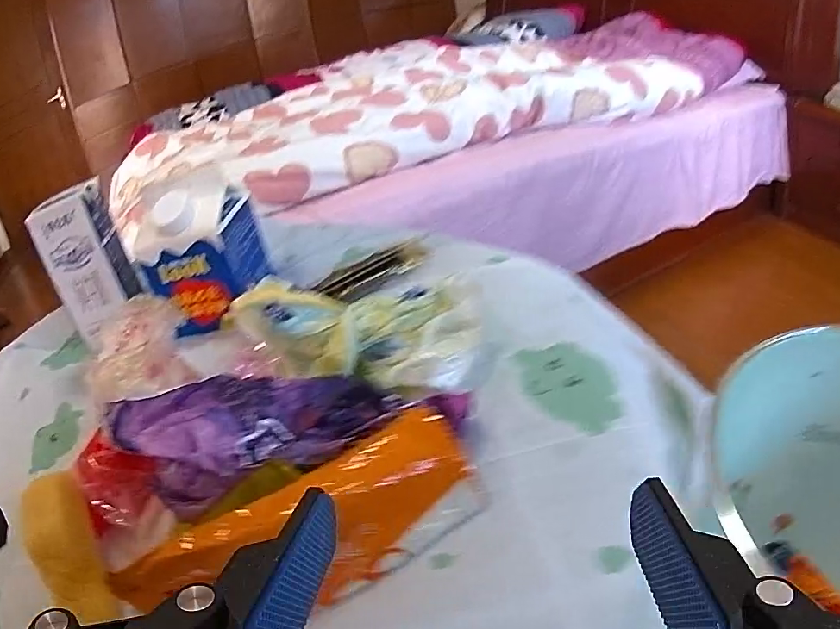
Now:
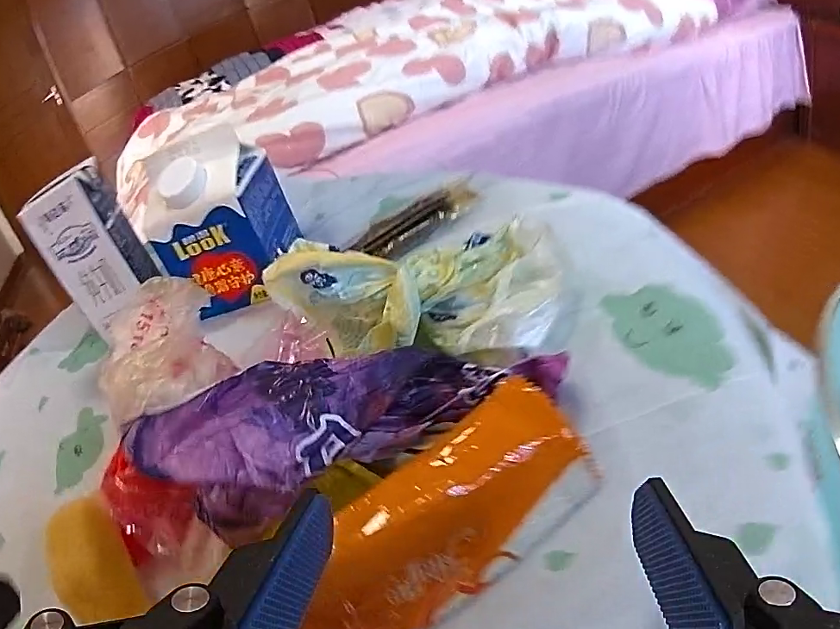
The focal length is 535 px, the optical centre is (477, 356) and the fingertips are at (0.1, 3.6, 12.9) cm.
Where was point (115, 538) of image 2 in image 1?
[83, 510]
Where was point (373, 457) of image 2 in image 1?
[302, 461]
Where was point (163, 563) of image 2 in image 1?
[120, 533]
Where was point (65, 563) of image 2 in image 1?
[38, 525]
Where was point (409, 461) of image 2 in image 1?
[322, 465]
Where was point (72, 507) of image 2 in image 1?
[46, 480]
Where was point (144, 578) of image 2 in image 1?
[103, 546]
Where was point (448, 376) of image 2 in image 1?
[372, 403]
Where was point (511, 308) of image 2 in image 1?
[434, 353]
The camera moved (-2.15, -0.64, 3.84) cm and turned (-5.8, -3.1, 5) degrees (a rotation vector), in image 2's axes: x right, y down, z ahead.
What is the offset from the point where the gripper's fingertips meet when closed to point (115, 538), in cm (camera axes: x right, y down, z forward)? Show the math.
In image 1: (83, 510)
Lens distortion: too large to triangulate
Depth: about 16.2 cm
Right of the camera: about -13.9 cm
Down from the camera: about 7.1 cm
Offset = (right, down, depth) - fingertips = (-13.9, 7.1, 16.2) - (0.1, 3.6, 12.9) = (-14.0, 3.5, 3.3) cm
Between the fingers? no
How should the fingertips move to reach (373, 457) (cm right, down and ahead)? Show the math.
In image 1: (302, 461)
Lens distortion: too large to triangulate
Depth: about 15.8 cm
Right of the camera = (x - centre x) * depth / focal length = (373 - 477) * 15.8 / 535 = -3.1 cm
Down from the camera = (y - centre y) * depth / focal length = (457 - 356) * 15.8 / 535 = 3.0 cm
Offset = (right, down, depth) - fingertips = (-3.1, 3.0, 15.8) - (0.1, 3.6, 12.9) = (-3.2, -0.6, 2.9) cm
Between the fingers? no
